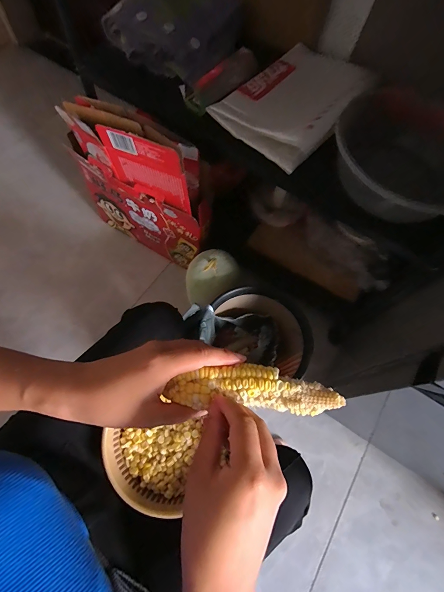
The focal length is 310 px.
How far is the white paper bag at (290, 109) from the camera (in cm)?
66.8
